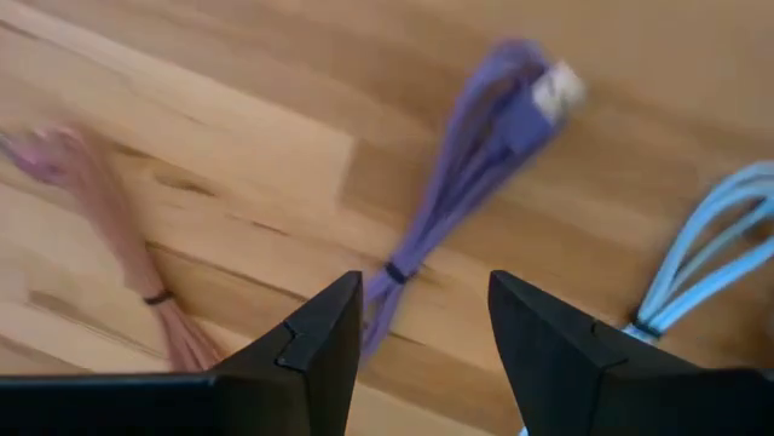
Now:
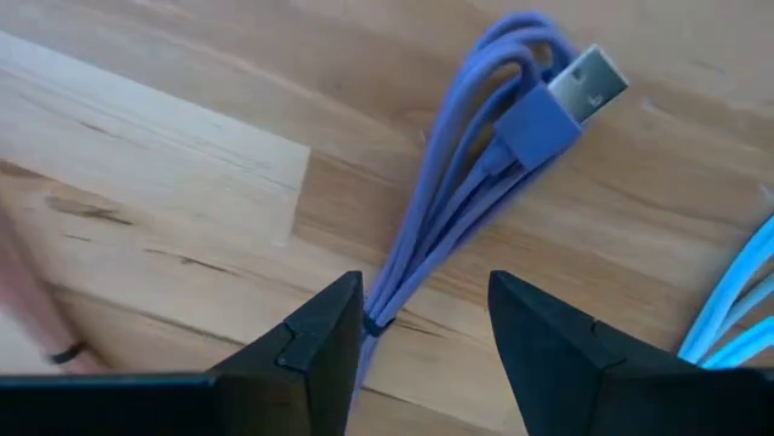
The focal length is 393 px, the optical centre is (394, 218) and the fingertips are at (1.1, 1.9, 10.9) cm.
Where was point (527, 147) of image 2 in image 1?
[517, 140]
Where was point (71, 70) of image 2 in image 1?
[178, 75]
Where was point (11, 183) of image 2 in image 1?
[124, 161]
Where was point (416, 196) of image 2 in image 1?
[434, 177]
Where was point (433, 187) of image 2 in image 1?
[447, 169]
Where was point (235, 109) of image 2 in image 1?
[299, 106]
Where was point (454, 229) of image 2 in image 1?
[462, 202]
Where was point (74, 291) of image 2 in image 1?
[166, 247]
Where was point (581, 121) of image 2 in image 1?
[554, 121]
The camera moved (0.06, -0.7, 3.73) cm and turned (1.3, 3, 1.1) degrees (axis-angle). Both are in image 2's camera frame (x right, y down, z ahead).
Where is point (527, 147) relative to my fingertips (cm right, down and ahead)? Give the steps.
Match in image 1: (517, 140)
Lens distortion: small
Without the rotation = (517, 140) rotated by (-1.3, -3, -1.1) degrees = (493, 148)
Parallax in x = 493 − 527 = -34 px
Pixels from centre = 493 − 394 = 99 px
Depth = (focal length × move right − pixels from centre × move ahead) / parallax = (393 × 0.06 − 99 × 3.73) / (-34) = (23.58 − 369.27) / (-34) = -345.69 / (-34) = 10.2 cm
Right of the camera = (x − centre x) × depth / focal length = (527 − 394) × 10.2 / 393 = 3.5 cm
Down from the camera = (y − centre y) × depth / focal length = (147 − 218) × 10.2 / 393 = -1.8 cm
Offset = (right, down, depth) − fingertips = (3.5, -1.8, 10.2) − (1.1, 1.9, 10.9) = (2.4, -3.7, -0.7) cm
If I closed now, would that point be between the fingertips? no
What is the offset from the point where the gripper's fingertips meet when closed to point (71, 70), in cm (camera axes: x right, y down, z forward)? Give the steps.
Match in image 1: (178, 75)
Lens distortion: small
Without the rotation = (178, 75) rotated by (-1.3, -3, -1.1) degrees = (150, 85)
Parallax in x = 150 − 71 = 79 px
Pixels from centre = 150 − 394 = -244 px
Depth = (focal length × move right − pixels from centre × move ahead) / parallax = (393 × 0.06 − (-244) × 3.73) / 79 = (23.58 − (-910.12)) / 79 = 933.7 / 79 = 11.8 cm
Right of the camera = (x − centre x) × depth / focal length = (71 − 394) × 11.8 / 393 = -9.7 cm
Down from the camera = (y − centre y) × depth / focal length = (70 − 218) × 11.8 / 393 = -4.4 cm
Offset = (right, down, depth) − fingertips = (-9.7, -4.4, 11.8) − (1.1, 1.9, 10.9) = (-10.8, -6.3, 0.9) cm
If I closed now, would that point be between the fingertips? no
